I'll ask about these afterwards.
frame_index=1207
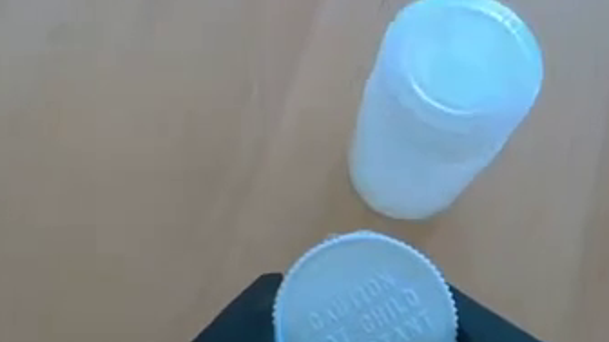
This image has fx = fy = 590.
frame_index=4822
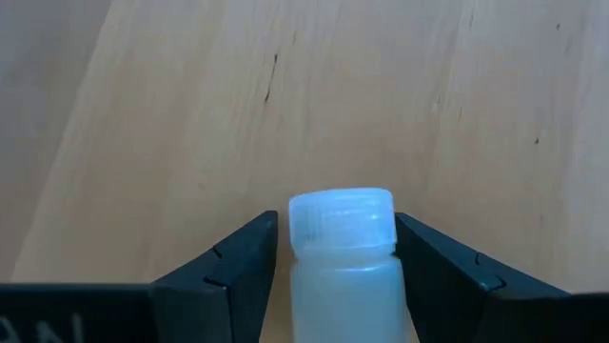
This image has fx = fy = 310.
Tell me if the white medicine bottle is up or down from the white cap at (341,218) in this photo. down
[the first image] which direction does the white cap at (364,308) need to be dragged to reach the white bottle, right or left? right
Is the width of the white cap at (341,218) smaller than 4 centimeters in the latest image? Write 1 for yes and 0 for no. 1
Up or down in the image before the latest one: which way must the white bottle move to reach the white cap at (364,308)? down
